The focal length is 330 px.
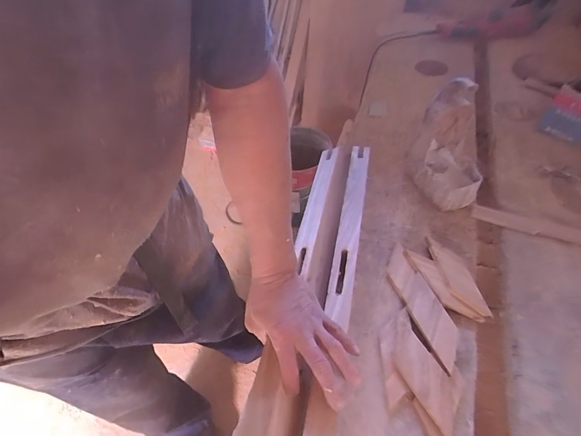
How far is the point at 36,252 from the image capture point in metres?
0.221

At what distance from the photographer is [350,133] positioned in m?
0.924

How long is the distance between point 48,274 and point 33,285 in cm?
1.2

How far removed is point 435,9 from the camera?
4.445 feet

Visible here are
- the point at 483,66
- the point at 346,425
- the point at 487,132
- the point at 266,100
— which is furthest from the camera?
the point at 483,66

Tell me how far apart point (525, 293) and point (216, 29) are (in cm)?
66.7

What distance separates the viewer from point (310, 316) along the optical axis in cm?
42.3

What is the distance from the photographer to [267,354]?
1.359 ft

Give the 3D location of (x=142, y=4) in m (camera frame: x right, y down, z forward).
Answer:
(-0.091, -0.132, 0.202)

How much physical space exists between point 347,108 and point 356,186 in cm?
138.5

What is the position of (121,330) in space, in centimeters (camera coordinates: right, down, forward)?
(-26.1, 17.4, 50.4)

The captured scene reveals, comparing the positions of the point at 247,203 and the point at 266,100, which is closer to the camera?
the point at 266,100

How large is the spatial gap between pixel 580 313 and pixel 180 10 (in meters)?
0.676

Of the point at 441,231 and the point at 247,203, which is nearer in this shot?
the point at 247,203

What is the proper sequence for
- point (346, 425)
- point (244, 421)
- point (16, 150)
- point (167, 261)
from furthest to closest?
point (167, 261) > point (346, 425) > point (244, 421) > point (16, 150)

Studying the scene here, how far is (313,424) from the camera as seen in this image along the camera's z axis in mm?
380

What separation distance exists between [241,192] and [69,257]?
19.2cm

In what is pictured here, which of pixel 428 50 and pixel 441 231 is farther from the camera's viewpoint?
pixel 428 50

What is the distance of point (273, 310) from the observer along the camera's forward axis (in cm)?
40.8

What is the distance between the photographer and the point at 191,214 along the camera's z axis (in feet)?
1.900

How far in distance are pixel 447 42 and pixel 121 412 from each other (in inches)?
58.65

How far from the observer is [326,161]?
0.698 meters

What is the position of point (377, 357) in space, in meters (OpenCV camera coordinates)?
(0.133, 0.215, 0.502)
